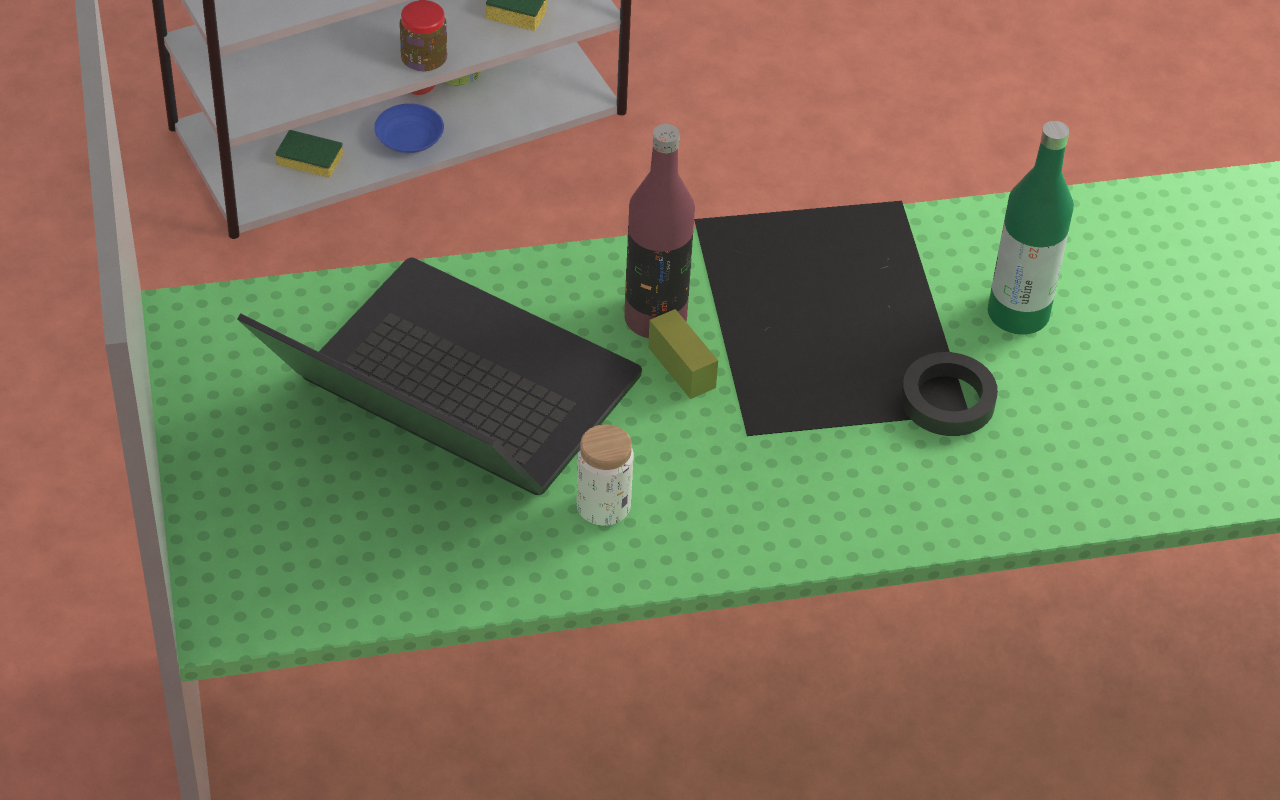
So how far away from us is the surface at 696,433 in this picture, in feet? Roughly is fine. 10 ft
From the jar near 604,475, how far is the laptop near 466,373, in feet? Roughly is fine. 1 ft
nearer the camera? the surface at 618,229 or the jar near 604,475 the jar near 604,475
